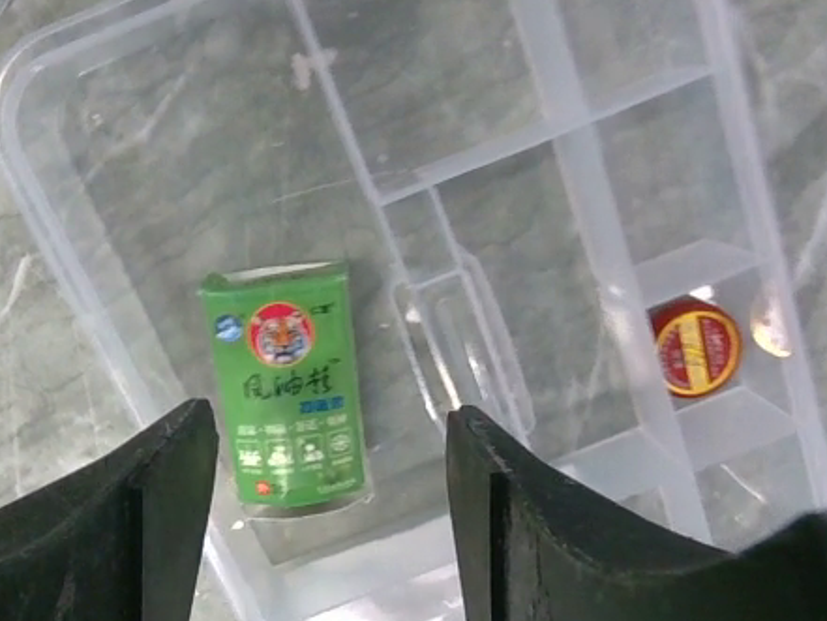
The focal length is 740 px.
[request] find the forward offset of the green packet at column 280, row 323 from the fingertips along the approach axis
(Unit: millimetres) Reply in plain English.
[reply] Depth-wise, along the approach, the green packet at column 280, row 323 lies in front of the fingers by 27 millimetres.
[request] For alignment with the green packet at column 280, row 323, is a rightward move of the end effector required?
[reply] no
